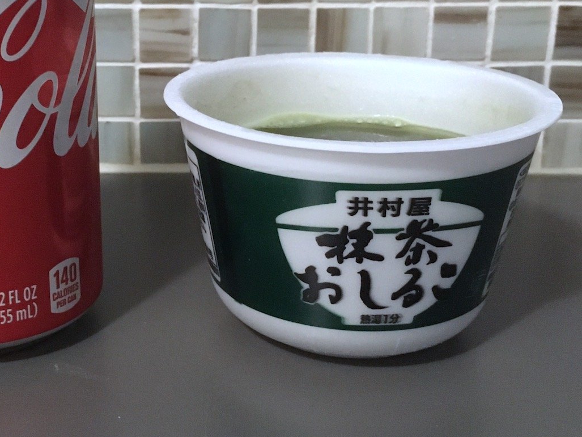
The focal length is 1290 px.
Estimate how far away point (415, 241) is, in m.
0.298
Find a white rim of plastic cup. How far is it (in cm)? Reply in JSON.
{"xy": [370, 147], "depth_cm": 28.7}
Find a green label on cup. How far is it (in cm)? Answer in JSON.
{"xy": [355, 244], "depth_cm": 29.9}
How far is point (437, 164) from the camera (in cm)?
29.1
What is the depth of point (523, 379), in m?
0.313
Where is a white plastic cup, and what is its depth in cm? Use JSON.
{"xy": [357, 197], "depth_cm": 29.5}
